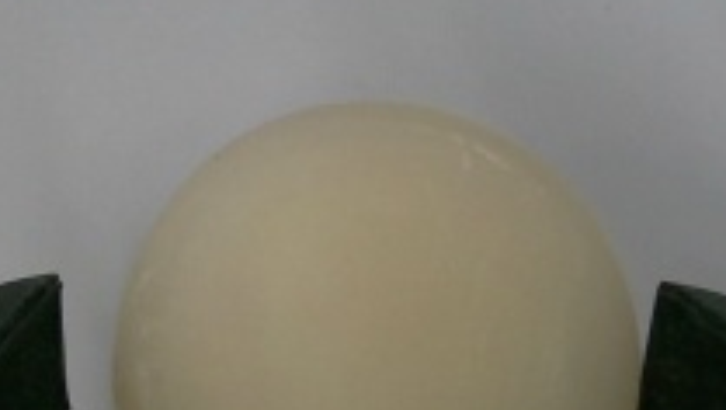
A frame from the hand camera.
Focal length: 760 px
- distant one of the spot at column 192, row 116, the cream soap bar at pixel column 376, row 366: the spot at column 192, row 116
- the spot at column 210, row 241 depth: 9 centimeters
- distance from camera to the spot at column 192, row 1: 14 centimeters
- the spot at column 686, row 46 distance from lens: 14 centimeters
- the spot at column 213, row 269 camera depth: 9 centimeters
